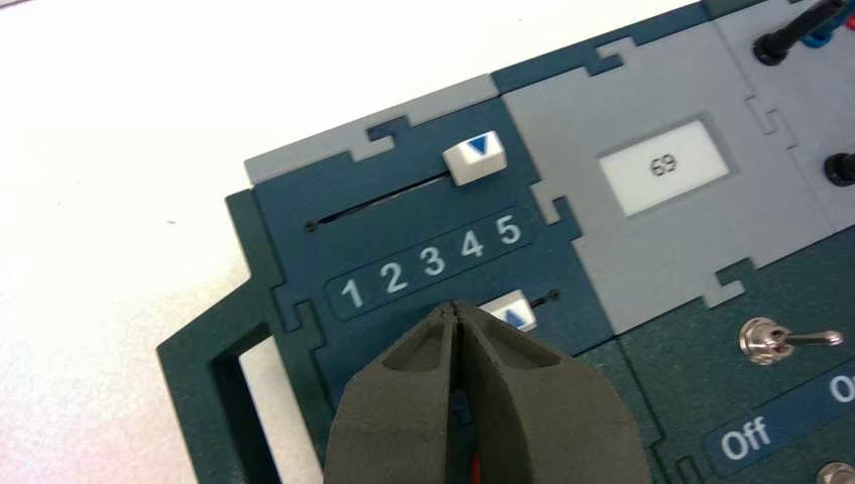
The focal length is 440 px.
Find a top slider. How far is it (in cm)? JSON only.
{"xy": [476, 158], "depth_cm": 14.7}
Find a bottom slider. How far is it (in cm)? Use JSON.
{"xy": [516, 314], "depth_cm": 14.5}
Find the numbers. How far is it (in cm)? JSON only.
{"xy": [431, 262], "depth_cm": 15.4}
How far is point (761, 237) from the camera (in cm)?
16.5
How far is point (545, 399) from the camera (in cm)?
7.6
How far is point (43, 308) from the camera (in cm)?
22.5
